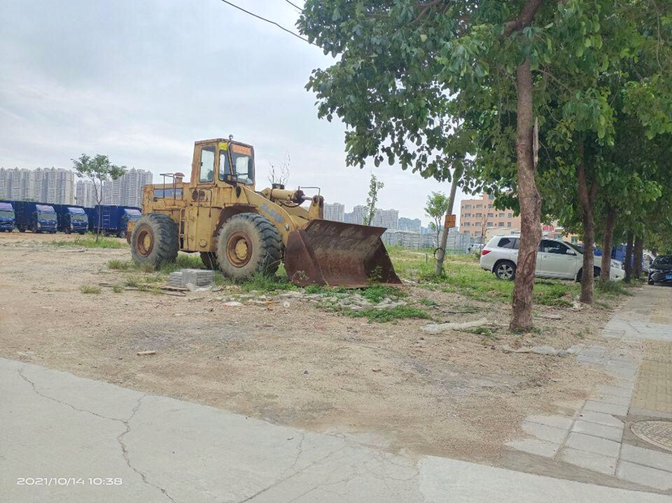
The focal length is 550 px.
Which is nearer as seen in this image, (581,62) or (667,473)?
(667,473)

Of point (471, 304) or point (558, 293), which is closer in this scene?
point (471, 304)

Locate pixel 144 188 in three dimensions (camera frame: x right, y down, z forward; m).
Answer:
(-5.56, -1.82, 16.02)

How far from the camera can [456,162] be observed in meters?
10.0

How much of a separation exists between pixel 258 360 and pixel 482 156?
790 centimetres

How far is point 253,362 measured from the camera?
6.01 m

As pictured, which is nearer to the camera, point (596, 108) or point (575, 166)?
point (596, 108)

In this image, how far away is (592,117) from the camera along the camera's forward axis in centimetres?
772

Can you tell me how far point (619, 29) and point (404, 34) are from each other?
307 centimetres

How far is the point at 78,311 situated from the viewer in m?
8.45

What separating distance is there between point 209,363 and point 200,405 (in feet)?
4.49

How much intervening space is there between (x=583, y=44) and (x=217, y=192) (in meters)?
8.77

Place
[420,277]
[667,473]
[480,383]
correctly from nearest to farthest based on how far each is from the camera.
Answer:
[667,473]
[480,383]
[420,277]

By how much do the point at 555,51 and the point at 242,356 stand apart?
19.6 ft

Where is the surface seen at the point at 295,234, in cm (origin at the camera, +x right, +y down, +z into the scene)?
(-84, -35, 1150)

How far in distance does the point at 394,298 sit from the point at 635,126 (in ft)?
22.0

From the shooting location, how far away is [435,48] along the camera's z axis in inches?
307

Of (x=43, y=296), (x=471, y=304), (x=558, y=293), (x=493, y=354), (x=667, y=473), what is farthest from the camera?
(x=558, y=293)

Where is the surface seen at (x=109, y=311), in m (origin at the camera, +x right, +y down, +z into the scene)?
(-3.54, 0.93, 8.63)

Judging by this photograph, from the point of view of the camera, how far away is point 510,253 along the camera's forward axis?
19.6 meters

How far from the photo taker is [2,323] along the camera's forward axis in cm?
734

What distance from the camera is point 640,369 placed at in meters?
6.86

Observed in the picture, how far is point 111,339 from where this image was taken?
6.73 metres
